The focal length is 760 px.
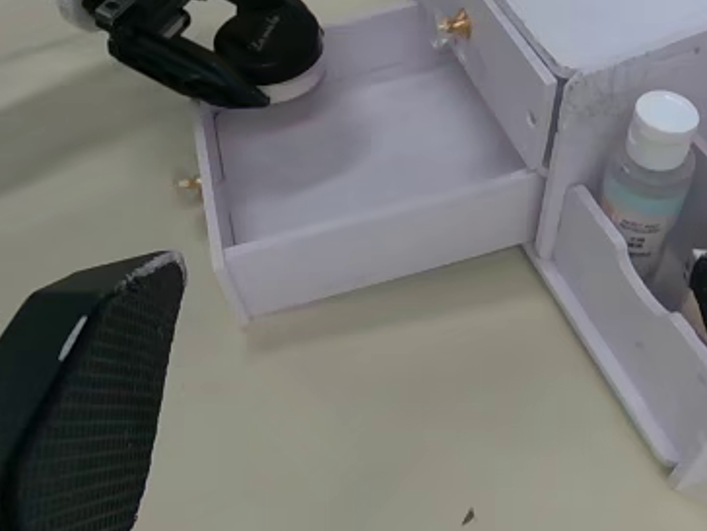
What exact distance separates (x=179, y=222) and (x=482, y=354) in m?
0.163

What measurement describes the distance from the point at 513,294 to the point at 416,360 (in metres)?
0.056

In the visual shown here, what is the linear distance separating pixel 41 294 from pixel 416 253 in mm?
272

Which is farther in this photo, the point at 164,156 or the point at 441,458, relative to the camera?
the point at 164,156

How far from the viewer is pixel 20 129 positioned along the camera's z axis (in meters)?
0.435

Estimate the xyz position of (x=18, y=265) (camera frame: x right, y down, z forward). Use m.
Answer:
(-0.162, 0.000, 0.376)

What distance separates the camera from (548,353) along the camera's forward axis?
13.14 inches

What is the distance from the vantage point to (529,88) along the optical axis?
11.09 inches

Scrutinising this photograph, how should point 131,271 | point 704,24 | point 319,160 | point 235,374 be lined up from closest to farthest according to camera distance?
point 131,271, point 704,24, point 235,374, point 319,160

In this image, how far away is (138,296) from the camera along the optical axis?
0.082m

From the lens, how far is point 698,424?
0.905 ft

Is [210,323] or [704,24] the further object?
[210,323]

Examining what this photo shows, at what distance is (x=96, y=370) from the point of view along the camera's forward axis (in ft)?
0.242

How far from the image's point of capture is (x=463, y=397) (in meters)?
0.324

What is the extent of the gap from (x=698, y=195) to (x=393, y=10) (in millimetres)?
201

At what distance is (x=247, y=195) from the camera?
0.392m

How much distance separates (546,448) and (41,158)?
0.301 m

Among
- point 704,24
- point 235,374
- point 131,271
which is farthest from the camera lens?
point 235,374

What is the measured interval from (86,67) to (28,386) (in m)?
0.442

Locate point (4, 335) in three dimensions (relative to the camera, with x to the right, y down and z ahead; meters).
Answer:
(-0.032, 0.006, 0.073)

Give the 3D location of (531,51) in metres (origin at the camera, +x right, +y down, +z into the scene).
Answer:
(0.066, -0.080, 0.279)

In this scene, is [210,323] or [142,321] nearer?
[142,321]

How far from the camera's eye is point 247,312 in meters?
0.344
